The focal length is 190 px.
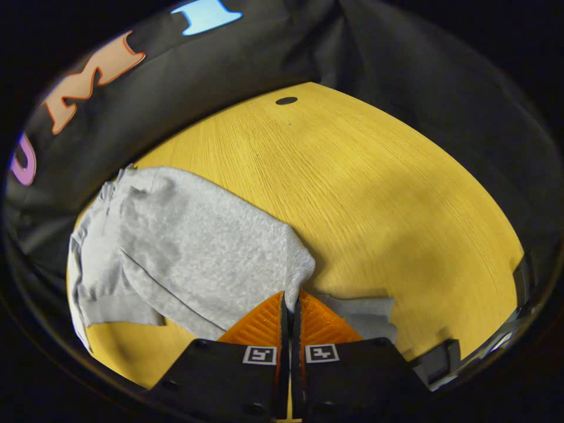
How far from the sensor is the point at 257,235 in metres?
0.20

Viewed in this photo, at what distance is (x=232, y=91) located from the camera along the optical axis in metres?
0.43

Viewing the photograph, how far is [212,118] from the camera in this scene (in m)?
0.44

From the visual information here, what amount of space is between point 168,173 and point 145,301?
245 mm

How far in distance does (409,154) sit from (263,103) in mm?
368

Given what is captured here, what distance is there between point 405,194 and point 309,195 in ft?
0.36

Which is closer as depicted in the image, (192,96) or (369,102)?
(192,96)

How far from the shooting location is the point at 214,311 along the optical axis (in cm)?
15.8

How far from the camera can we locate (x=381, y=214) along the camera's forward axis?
17.3cm

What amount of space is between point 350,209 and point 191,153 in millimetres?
345

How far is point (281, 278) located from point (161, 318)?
0.573ft

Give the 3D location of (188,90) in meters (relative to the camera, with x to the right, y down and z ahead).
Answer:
(-0.263, -0.385, 0.378)

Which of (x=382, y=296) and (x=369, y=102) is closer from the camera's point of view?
(x=382, y=296)

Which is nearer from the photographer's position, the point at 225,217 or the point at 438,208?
the point at 438,208

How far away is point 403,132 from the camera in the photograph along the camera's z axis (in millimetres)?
229

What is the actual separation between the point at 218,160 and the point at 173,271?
21.1 centimetres

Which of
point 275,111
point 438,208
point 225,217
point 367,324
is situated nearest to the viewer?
point 367,324

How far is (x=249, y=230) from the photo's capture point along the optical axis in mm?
204

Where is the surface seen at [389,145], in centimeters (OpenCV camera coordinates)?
(15.0, -10.7, 22.0)

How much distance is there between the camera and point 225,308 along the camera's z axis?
0.16 meters

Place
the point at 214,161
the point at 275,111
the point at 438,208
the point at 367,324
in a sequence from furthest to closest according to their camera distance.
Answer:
the point at 275,111, the point at 214,161, the point at 438,208, the point at 367,324

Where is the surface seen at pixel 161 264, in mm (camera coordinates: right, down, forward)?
(-160, 78, 204)

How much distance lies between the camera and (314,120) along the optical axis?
295 millimetres
